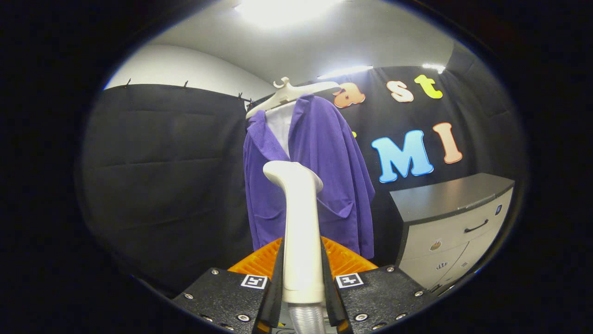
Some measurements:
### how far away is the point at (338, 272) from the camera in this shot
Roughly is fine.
8 centimeters

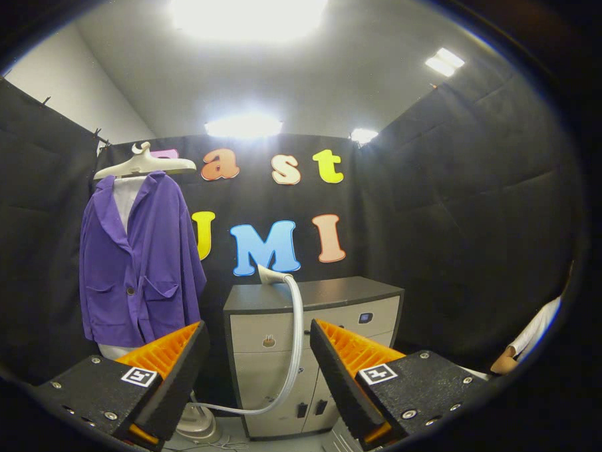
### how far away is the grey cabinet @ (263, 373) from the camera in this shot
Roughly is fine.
47 centimeters

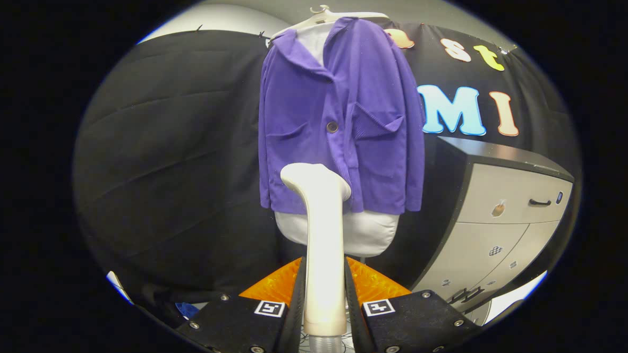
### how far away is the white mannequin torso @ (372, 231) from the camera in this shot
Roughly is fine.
34 centimeters

